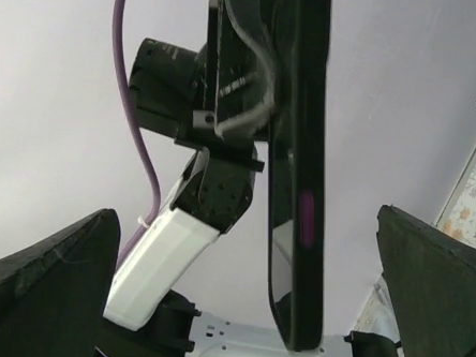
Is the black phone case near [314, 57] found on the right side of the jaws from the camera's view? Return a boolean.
True
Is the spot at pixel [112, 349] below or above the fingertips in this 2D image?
Below
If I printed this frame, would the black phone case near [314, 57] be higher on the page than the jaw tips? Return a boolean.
True
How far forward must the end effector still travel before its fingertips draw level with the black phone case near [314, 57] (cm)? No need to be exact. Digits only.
5
